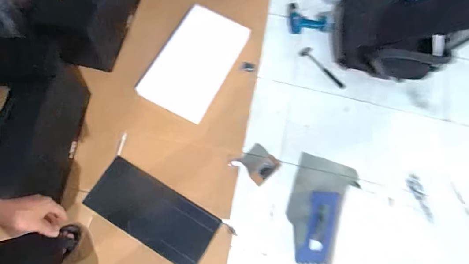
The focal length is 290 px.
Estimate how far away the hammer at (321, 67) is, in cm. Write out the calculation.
Edge pixels: (300, 50), (345, 86)
True size across the line of sight ≈ 28.9 cm
Size in pixels = √((345 - 300)² + (86 - 50)²) = 58 px
Distance = focal length · true size / size in pixels = 290 · 28.9 / 58 = 144.5 cm
